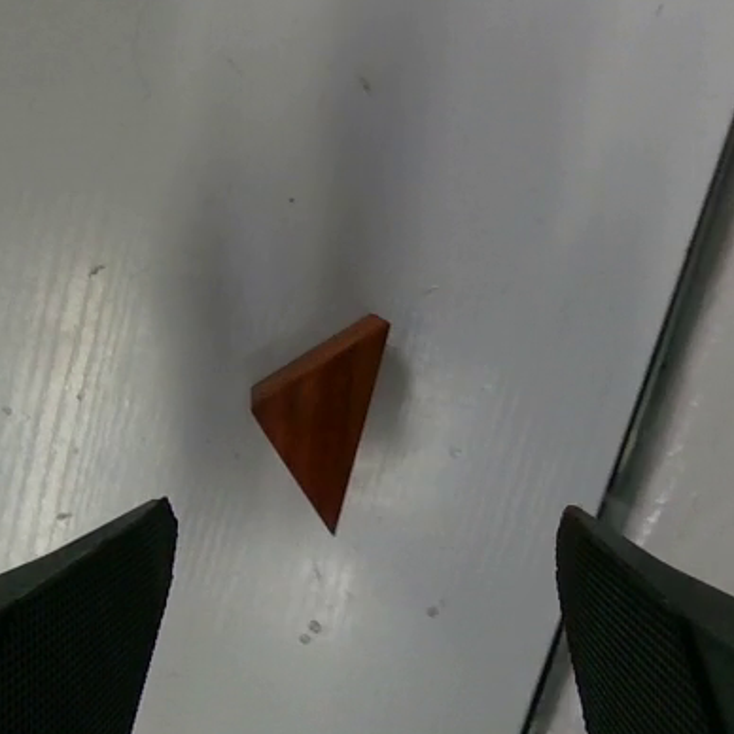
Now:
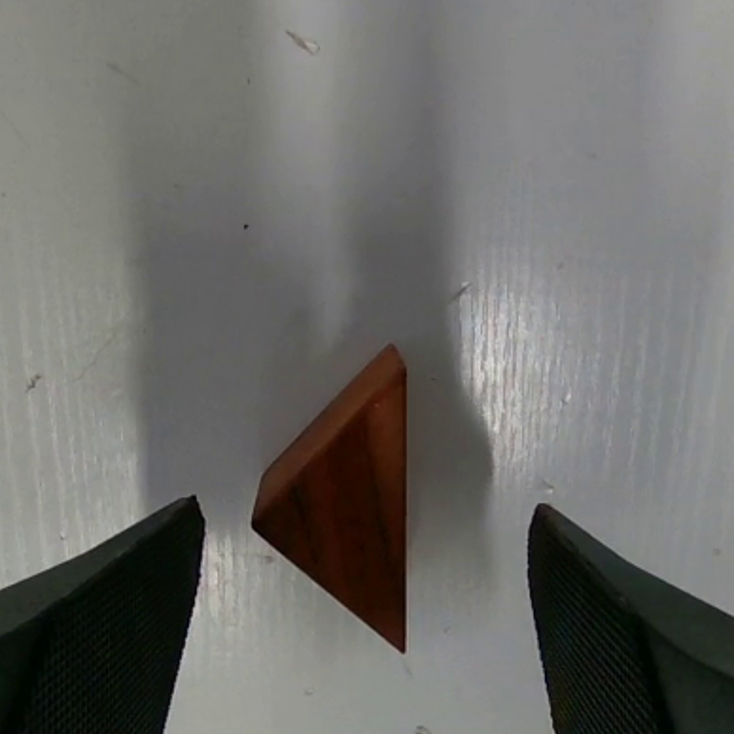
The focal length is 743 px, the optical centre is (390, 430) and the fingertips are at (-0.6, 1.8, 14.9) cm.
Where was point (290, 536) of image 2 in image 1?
[278, 426]
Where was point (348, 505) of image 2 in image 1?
[325, 412]
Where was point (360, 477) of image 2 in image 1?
[340, 394]
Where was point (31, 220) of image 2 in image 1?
[132, 150]
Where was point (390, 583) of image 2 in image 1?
[339, 479]
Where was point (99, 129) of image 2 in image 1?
[204, 99]
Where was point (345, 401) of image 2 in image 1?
[339, 339]
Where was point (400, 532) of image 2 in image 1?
[356, 442]
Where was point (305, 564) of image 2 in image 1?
[283, 451]
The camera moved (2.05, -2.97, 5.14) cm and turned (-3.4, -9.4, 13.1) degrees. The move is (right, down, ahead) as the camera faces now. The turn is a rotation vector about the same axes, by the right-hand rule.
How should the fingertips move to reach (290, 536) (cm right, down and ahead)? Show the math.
Match in image 1: (278, 426)
Lens distortion: small
Corrected for the turn = (278, 426) rotated by (3.4, 9.4, -13.1) degrees = (397, 394)
Disparity in y = 394 - 536 = -142 px
Pixels from centre = 394 - 430 = -36 px
Depth = (focal length * move down - pixels from centre * move ahead) / disparity = (743 * (-2.97) - (-36) * 5.14) / (-142) = (-2206.71 - (-185.04)) / (-142) = -2021.67 / (-142) = 14.2 cm
Right of the camera = (x - centre x) * depth / focal length = (290 - 390) * 14.2 / 743 = -1.9 cm
Down from the camera = (y - centre y) * depth / focal length = (536 - 430) * 14.2 / 743 = 2.0 cm
From the fingertips = (right, down, depth) - fingertips = (-1.9, 2.0, 14.2) - (-0.6, 1.8, 14.9) = (-1.3, 0.2, -0.7) cm
Is that point where the fingertips would close? yes
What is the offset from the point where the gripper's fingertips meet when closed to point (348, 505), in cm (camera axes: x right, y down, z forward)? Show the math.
Match in image 1: (325, 412)
Lens distortion: small
Corrected for the turn = (325, 412) rotated by (3.4, 9.4, -13.1) degrees = (439, 369)
Disparity in y = 369 - 505 = -136 px
Pixels from centre = 369 - 430 = -61 px
Depth = (focal length * move down - pixels from centre * move ahead) / disparity = (743 * (-2.97) - (-61) * 5.14) / (-136) = (-2206.71 - (-313.54)) / (-136) = -1893.17 / (-136) = 13.9 cm
Right of the camera = (x - centre x) * depth / focal length = (348 - 390) * 13.9 / 743 = -0.8 cm
Down from the camera = (y - centre y) * depth / focal length = (505 - 430) * 13.9 / 743 = 1.4 cm
From the fingertips = (right, down, depth) - fingertips = (-0.8, 1.4, 13.9) - (-0.6, 1.8, 14.9) = (-0.2, -0.4, -1.0) cm
Is that point where the fingertips would close? yes
